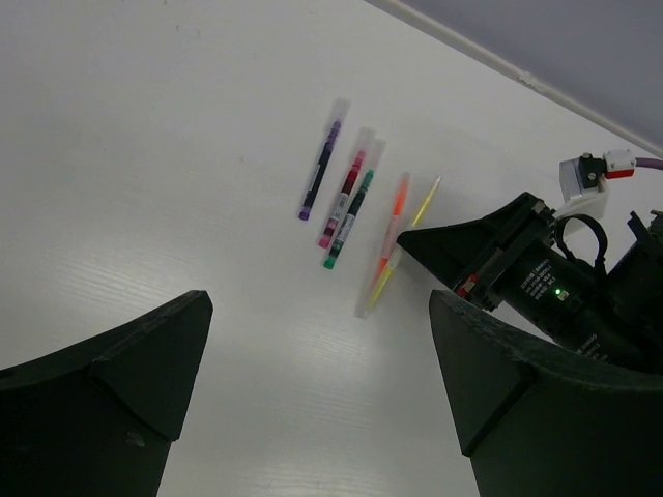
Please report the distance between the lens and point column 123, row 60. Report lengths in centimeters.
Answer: 36.3 cm
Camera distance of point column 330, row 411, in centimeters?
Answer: 37.0 cm
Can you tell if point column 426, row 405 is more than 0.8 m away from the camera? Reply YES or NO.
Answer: NO
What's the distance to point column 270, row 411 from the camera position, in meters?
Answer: 0.352 m
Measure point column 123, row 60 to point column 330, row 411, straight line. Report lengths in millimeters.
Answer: 370 mm
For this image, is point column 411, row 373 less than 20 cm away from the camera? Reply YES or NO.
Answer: NO
